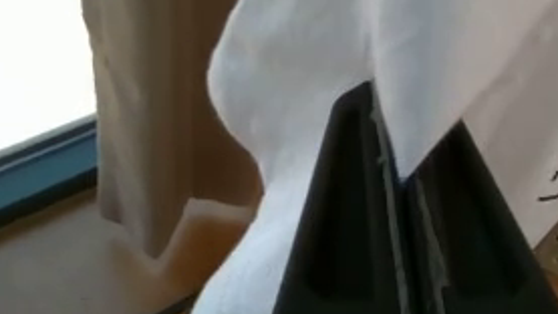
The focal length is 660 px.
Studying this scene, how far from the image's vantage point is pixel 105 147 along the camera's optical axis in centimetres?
97.4

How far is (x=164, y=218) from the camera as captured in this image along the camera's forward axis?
111.8cm

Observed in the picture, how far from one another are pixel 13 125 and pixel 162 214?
1.185ft

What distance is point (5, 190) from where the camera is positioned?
1.222 metres

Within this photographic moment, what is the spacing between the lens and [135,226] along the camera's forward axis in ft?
3.649

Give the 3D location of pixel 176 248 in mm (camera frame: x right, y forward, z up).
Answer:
(-187, 1243, -168)

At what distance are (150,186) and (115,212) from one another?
0.520 ft

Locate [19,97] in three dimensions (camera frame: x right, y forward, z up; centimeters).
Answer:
(-45.4, 119.6, 10.6)

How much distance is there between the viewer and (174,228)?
3.875ft

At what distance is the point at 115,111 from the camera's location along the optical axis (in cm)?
88.3

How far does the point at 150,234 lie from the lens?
1114mm

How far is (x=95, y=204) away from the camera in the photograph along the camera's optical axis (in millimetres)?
1285

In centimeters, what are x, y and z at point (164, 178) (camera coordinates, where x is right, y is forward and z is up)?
(-17.3, 102.6, -3.1)

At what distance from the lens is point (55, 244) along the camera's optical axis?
4.040 ft
